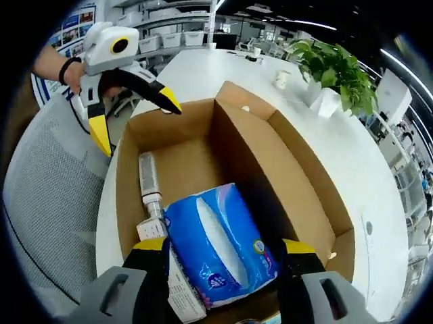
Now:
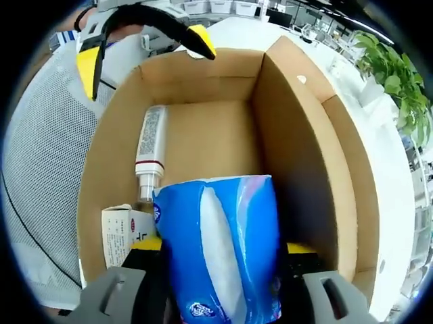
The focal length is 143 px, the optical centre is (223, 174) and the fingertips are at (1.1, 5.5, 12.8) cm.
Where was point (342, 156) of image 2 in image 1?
[289, 156]
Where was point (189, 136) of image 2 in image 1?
[173, 171]
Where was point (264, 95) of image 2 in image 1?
[219, 130]
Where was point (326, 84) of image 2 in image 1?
[266, 105]
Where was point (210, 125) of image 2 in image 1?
[186, 160]
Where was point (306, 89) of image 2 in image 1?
[251, 115]
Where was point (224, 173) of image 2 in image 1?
[205, 188]
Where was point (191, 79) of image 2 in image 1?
[165, 128]
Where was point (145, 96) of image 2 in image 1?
[136, 147]
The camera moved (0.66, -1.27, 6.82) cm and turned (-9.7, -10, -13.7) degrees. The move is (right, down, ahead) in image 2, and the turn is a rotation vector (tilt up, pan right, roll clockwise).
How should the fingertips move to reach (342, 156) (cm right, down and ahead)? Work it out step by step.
Match in image 1: (289, 156)
Lens distortion: too large to triangulate
Depth ~ 15.2 cm
Right of the camera ~ 17.1 cm
Down from the camera ~ -2.5 cm
Offset = (right, down, depth) - fingertips = (17.1, -2.5, 15.2) - (1.1, 5.5, 12.8) = (16.0, -8.0, 2.4) cm
Would closing now pinch that exact spot? no
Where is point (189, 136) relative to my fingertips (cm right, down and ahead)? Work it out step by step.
Match in image 1: (173, 171)
Lens distortion: too large to triangulate
Depth ~ 16.5 cm
Right of the camera ~ -4.1 cm
Down from the camera ~ -4.5 cm
Offset = (right, down, depth) - fingertips = (-4.1, -4.5, 16.5) - (1.1, 5.5, 12.8) = (-5.2, -10.0, 3.7) cm
Would closing now pinch that exact spot? no
